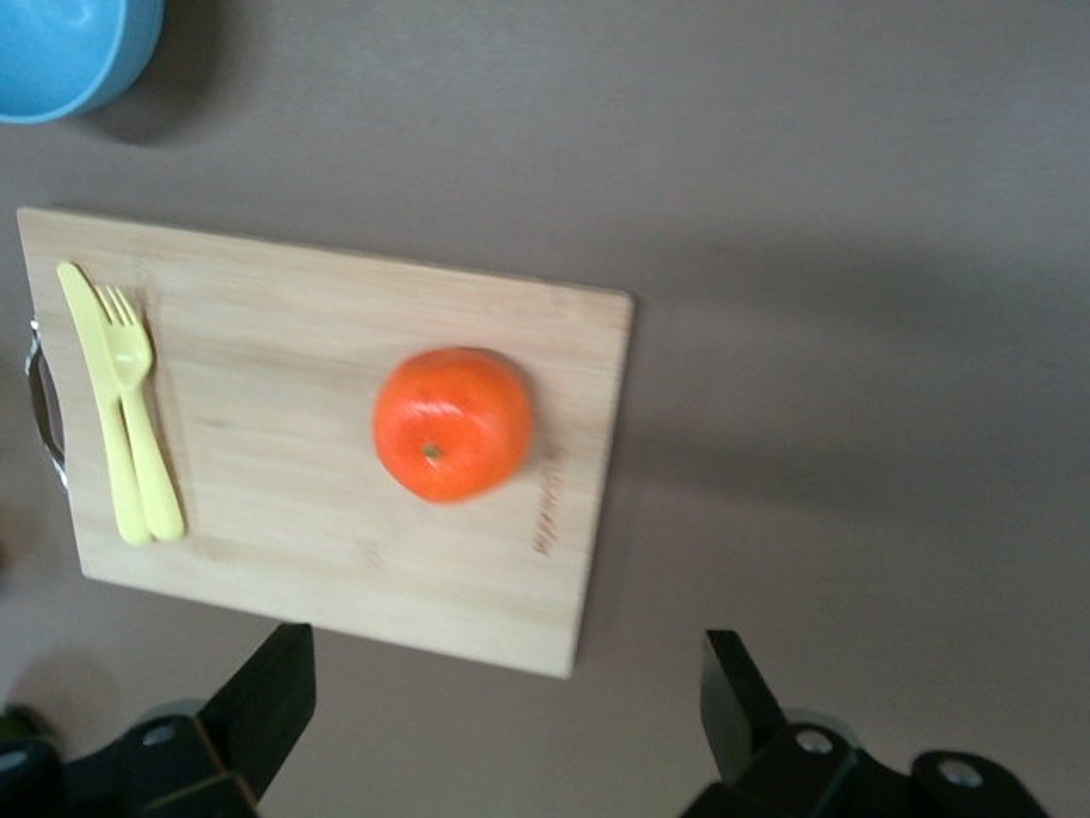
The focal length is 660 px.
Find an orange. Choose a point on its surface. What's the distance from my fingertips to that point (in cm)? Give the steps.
Where the fingertips would meet: at (508, 666), depth ≈ 16.4 cm
Orange: at (452, 430), depth ≈ 29.7 cm
Forward = object depth - fingertip depth = 29.7 - 16.4 = 13.3 cm
Right of the fingertips ≈ -3.4 cm
Down from the fingertips ≈ -5.6 cm
Straight-line distance = sqrt(forward^2 + right^2 + down^2) = sqrt(13.3^2 + (-3.4)^2 + (-5.6)^2) = 14.8 cm
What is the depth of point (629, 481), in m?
0.368
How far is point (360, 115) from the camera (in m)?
0.317
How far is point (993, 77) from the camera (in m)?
0.277
